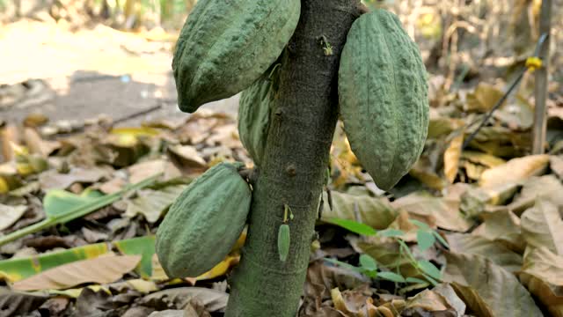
The real-world distance between the large green cacao pod @ (x=383, y=97) and the yellow dry leaf @ (x=515, y=170) is approximately 0.67 meters.
Seen from the camera, the spot at pixel (x=319, y=151) lies at a depth of 0.93 meters.
Of the yellow dry leaf @ (x=515, y=170) and the large green cacao pod @ (x=383, y=97), the more remote from the camera is the yellow dry leaf.
